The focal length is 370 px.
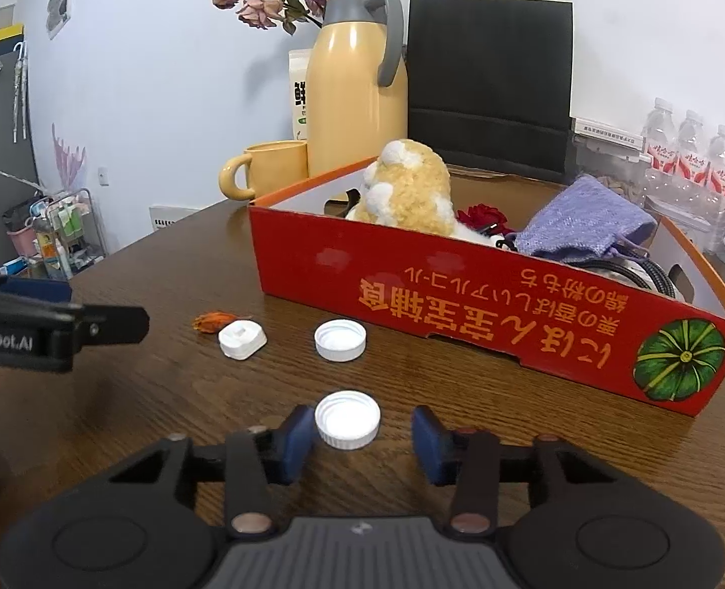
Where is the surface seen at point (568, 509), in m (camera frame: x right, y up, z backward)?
(0.037, -0.038, -0.051)

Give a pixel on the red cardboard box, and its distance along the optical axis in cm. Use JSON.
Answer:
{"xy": [487, 309], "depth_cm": 19.7}

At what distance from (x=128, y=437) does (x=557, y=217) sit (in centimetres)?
30.1

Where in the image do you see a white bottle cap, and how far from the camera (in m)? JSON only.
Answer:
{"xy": [347, 417], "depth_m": 0.164}

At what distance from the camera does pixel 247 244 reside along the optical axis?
0.38 meters

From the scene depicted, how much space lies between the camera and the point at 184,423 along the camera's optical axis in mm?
171

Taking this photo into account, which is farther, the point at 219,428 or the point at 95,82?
the point at 95,82

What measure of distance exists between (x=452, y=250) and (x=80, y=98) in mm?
1801

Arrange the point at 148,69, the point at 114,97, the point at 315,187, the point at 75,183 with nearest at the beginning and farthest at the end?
the point at 315,187 < the point at 148,69 < the point at 114,97 < the point at 75,183

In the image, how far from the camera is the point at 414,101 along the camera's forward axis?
528mm

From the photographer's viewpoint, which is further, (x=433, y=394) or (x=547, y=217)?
(x=547, y=217)

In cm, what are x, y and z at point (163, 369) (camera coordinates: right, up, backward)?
(-12.5, -4.5, -20.7)

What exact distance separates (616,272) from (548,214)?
2.56 inches

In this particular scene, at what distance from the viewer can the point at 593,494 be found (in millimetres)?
54

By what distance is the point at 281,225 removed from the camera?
23.6 cm

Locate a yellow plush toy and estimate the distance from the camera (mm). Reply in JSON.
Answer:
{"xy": [411, 189], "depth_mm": 211}

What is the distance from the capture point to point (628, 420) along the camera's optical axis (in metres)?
0.16

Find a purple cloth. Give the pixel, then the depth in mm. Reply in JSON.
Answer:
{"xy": [582, 224], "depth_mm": 198}

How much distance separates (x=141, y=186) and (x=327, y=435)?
133.9 centimetres

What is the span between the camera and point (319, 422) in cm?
16.2

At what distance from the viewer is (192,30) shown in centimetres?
75.3

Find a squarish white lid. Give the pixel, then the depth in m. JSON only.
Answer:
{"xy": [243, 338], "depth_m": 0.218}
